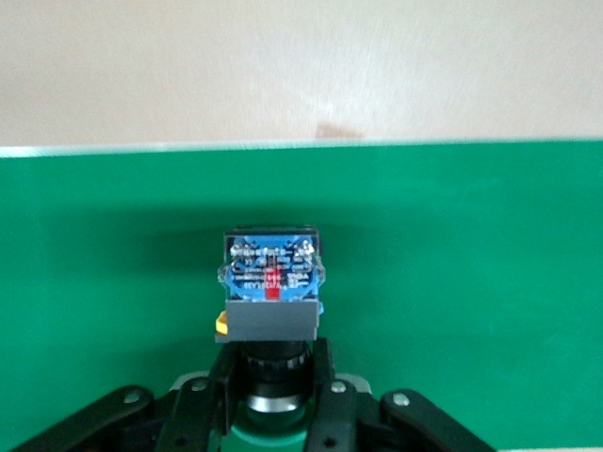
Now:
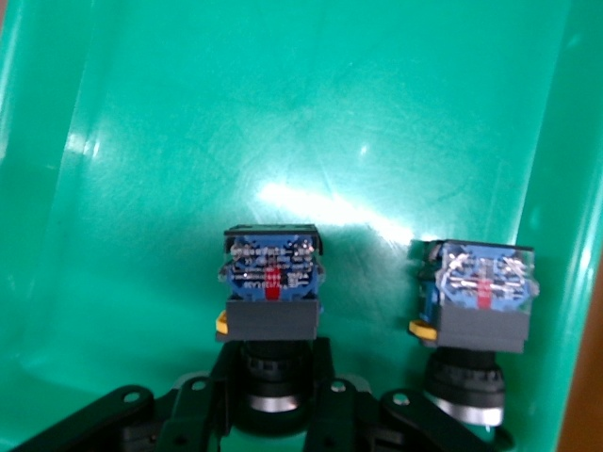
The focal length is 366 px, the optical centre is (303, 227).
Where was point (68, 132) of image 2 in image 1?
out of view
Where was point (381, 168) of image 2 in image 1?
out of view
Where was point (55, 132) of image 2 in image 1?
out of view
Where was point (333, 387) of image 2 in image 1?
on the gripper
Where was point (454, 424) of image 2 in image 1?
on the gripper
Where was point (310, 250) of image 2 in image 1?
moved
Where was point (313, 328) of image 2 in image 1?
moved
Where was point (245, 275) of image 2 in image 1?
moved
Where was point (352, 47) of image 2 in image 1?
out of view
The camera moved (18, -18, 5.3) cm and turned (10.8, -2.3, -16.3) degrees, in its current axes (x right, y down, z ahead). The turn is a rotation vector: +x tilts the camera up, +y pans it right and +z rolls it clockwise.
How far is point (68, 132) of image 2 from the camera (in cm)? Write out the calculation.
Match in image 1: out of view, so can't triangulate
Depth by eye ~ 17.1 cm
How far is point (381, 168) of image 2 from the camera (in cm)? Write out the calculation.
Match in image 1: out of view, so can't triangulate
Depth by eye ~ 16.4 cm
